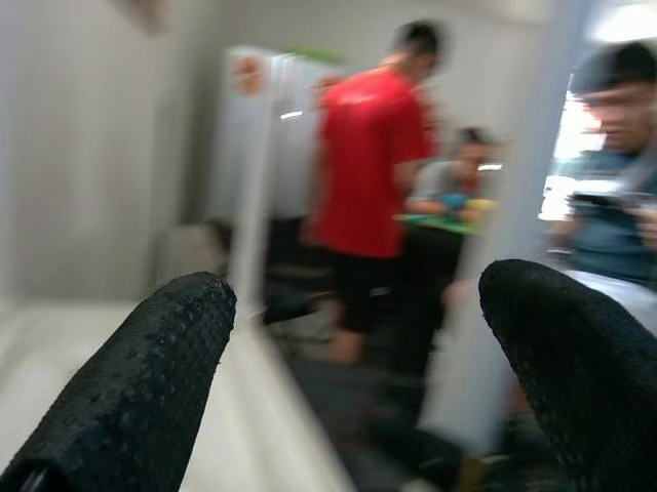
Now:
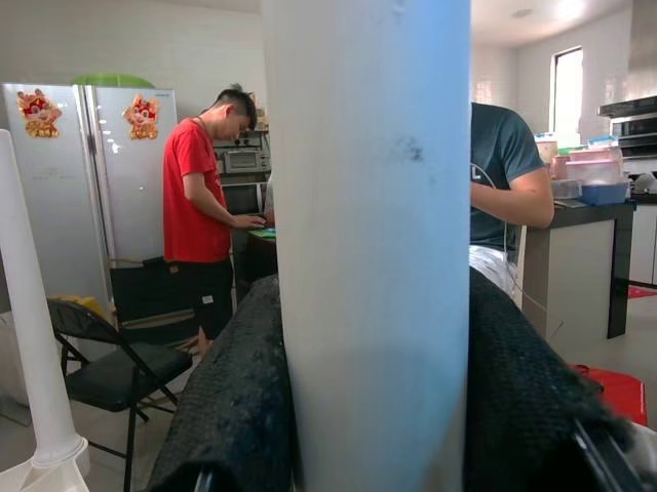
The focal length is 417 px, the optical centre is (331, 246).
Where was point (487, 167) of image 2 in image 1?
out of view
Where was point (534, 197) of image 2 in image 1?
out of view
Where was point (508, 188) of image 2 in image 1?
out of view
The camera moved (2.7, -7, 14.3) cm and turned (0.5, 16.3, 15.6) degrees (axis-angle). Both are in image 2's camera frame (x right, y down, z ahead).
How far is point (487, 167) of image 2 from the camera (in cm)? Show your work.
Match in image 1: out of view, so can't triangulate
Depth by eye ≈ 111.8 cm
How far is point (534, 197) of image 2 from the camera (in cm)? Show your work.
Match in image 1: out of view, so can't triangulate
Depth by eye ≈ 105.5 cm
